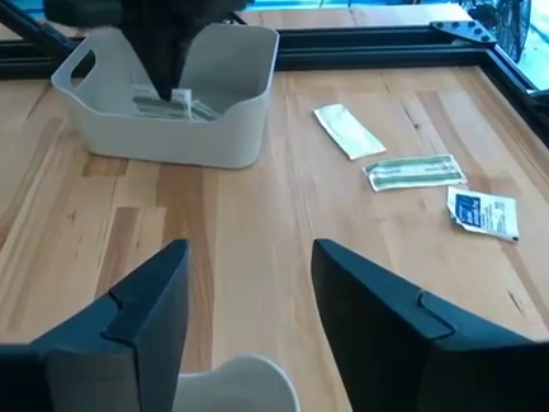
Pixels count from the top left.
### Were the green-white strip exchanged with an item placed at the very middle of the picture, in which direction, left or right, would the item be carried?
Right

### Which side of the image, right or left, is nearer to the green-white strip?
Right

